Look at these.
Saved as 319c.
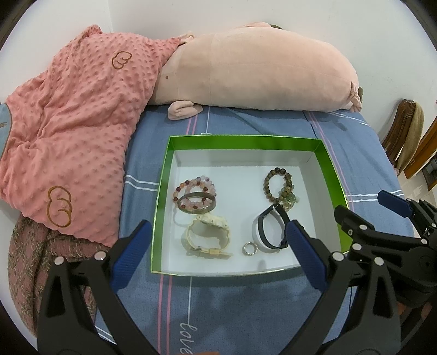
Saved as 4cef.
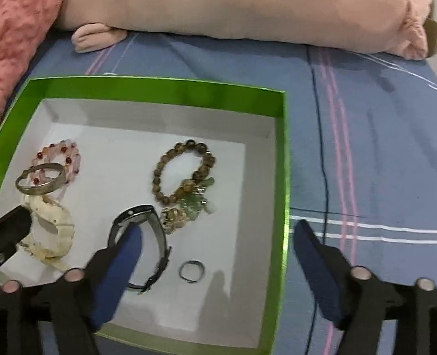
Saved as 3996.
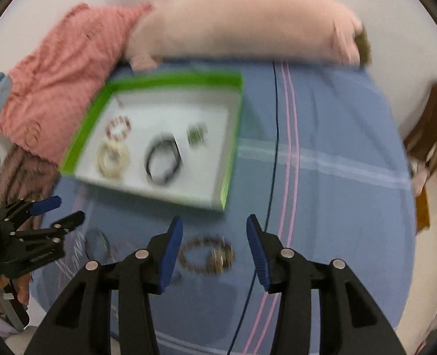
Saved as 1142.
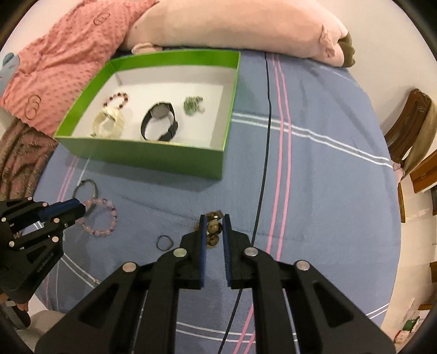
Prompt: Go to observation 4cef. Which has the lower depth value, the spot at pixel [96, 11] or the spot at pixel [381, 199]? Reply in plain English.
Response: The spot at pixel [381, 199] is nearer.

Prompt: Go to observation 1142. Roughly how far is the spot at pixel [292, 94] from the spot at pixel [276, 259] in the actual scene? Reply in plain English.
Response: Estimated: 298 mm.

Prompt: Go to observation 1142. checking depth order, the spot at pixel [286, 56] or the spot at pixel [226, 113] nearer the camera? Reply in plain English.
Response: The spot at pixel [226, 113] is nearer the lens.

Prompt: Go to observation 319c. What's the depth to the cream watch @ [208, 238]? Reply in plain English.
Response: Roughly 246 mm.

